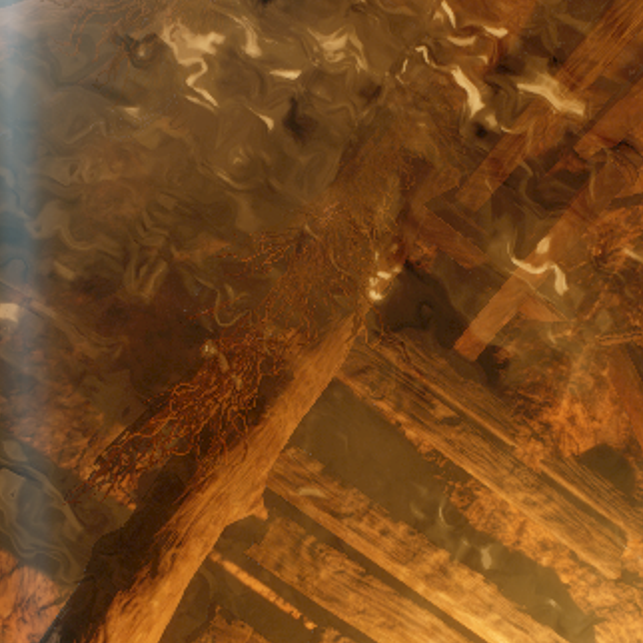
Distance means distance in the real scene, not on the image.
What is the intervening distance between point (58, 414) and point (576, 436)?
274 centimetres

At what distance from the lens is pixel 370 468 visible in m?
3.37

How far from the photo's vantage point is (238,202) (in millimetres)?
3672

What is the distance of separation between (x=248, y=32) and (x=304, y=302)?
1.99m

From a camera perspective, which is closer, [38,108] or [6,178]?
[6,178]

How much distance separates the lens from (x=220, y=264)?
3.28 m

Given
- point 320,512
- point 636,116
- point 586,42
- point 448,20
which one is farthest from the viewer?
point 448,20

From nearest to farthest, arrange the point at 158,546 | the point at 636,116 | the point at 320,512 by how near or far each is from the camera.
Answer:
the point at 158,546 < the point at 320,512 < the point at 636,116

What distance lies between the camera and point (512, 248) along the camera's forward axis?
391 cm

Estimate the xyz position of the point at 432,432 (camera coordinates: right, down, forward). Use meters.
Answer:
(0.58, 0.59, 3.26)

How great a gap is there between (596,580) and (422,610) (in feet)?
3.86

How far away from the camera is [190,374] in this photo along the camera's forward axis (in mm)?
2571

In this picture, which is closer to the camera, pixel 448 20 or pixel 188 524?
pixel 188 524

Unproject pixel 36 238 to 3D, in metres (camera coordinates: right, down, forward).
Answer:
(-1.40, -0.38, 3.26)

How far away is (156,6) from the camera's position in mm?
3108

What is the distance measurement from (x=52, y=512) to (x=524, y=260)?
2669mm

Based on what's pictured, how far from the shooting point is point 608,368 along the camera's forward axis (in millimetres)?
3565

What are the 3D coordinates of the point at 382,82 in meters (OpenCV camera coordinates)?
(0.34, -1.29, 3.88)

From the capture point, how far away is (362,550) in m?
2.82

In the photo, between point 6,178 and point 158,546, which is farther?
point 6,178

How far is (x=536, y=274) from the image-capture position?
350 centimetres

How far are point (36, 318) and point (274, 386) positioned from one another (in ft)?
4.38

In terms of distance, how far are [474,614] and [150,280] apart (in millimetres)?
2350
